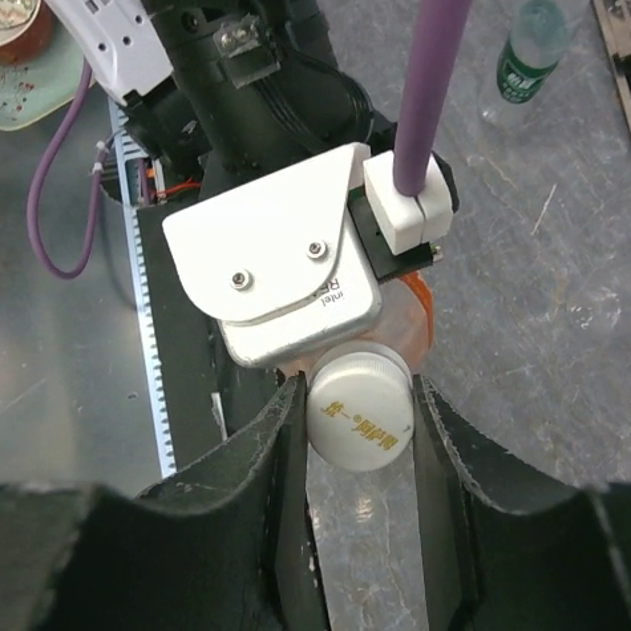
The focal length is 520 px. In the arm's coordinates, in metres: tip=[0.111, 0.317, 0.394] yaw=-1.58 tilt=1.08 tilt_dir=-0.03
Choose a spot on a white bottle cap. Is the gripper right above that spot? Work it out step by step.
White bottle cap: pixel (360, 409)
Where the gripper would land: (361, 385)
Offset right in the picture ≈ 0.000 m
Offset up in the picture ≈ -0.007 m
Picture right, in the arm's axes = (cos(yaw), sin(yaw)) = (cos(-1.58), sin(-1.58)) = (-0.009, -1.000)
Picture up, in the arm's axes = (-sin(yaw), cos(yaw)) = (1.000, -0.009)
Move = offset right · picture right + offset up · picture up = 0.000 · (-0.009, -1.000) + (-0.007) · (1.000, -0.009) = (-0.007, 0.000) m
Goal = tip + move = (0.111, 0.317) + (-0.007, 0.000) = (0.104, 0.317) m
Distance to move = √((-0.007)² + 0.000²) = 0.007 m
Lined up (within 0.02 m)? 0.007 < 0.02, so yes
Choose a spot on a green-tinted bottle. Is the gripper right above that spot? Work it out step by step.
Green-tinted bottle: pixel (526, 61)
Where the gripper would land: (361, 385)
Offset right in the picture ≈ 0.157 m
Offset up in the picture ≈ 0.308 m
Picture right, in the arm's axes = (cos(yaw), sin(yaw)) = (cos(-1.58), sin(-1.58)) = (-0.009, -1.000)
Picture up, in the arm's axes = (-sin(yaw), cos(yaw)) = (1.000, -0.009)
Move = offset right · picture right + offset up · picture up = 0.157 · (-0.009, -1.000) + 0.308 · (1.000, -0.009) = (0.307, -0.160) m
Goal = tip + move = (0.111, 0.317) + (0.307, -0.160) = (0.418, 0.157) m
Distance to move = √(0.307² + (-0.160)²) = 0.346 m
Lined up (within 0.02 m)? 0.346 ≥ 0.02, so no
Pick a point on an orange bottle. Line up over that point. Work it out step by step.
Orange bottle: pixel (413, 314)
Where the gripper would land: (361, 385)
Offset right in the picture ≈ 0.019 m
Offset up in the picture ≈ 0.026 m
Picture right, in the arm's axes = (cos(yaw), sin(yaw)) = (cos(-1.58), sin(-1.58)) = (-0.009, -1.000)
Picture up, in the arm's axes = (-sin(yaw), cos(yaw)) = (1.000, -0.009)
Move = offset right · picture right + offset up · picture up = 0.019 · (-0.009, -1.000) + 0.026 · (1.000, -0.009) = (0.026, -0.019) m
Goal = tip + move = (0.111, 0.317) + (0.026, -0.019) = (0.137, 0.298) m
Distance to move = √(0.026² + (-0.019)²) = 0.032 m
Lined up already (within 0.02 m)? 0.032 ≥ 0.02, so no
